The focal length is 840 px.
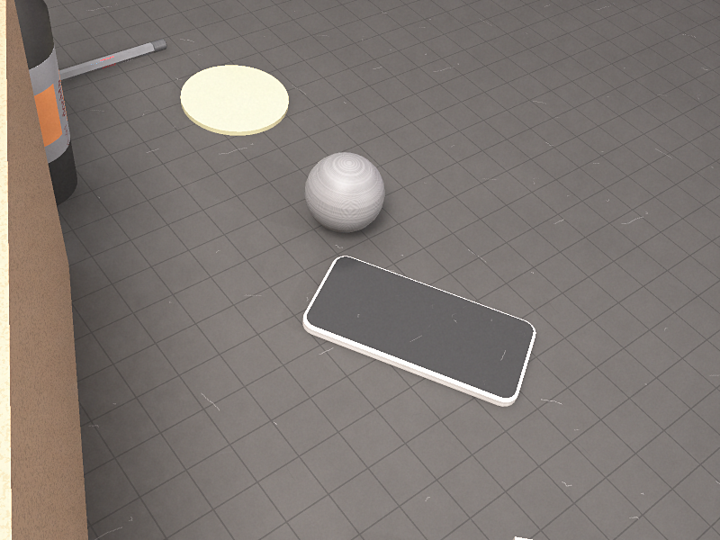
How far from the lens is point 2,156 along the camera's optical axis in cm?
30.6

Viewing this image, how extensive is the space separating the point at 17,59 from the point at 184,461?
0.23 m

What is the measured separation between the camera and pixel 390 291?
0.57 meters

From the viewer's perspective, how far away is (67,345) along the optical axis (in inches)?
18.16

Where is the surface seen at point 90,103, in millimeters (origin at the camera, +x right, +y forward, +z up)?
(-215, 668, 132)

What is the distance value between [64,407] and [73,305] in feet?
0.49

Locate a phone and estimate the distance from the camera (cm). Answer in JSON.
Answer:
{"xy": [421, 329], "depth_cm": 54.7}

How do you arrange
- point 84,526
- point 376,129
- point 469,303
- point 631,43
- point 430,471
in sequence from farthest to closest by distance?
point 631,43 > point 376,129 > point 469,303 > point 430,471 > point 84,526

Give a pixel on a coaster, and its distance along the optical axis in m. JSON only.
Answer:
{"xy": [234, 100], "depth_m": 0.687}

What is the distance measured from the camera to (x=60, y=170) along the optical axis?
1.887 feet

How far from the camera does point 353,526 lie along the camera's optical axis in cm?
46.1

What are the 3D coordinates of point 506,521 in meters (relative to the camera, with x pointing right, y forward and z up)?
(0.083, 0.474, -0.142)

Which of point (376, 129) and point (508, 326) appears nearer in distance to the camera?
point (508, 326)

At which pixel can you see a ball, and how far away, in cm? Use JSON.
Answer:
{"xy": [344, 192], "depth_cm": 56.6}

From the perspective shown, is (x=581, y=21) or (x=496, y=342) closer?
(x=496, y=342)

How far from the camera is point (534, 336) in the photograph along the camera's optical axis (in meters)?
0.56

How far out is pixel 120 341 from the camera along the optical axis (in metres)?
0.52

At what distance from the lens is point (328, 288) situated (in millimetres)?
561

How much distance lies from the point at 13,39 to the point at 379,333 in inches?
10.81

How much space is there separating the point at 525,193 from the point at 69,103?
0.37 metres

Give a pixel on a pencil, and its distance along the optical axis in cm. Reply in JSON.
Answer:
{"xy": [112, 59], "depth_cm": 69.7}
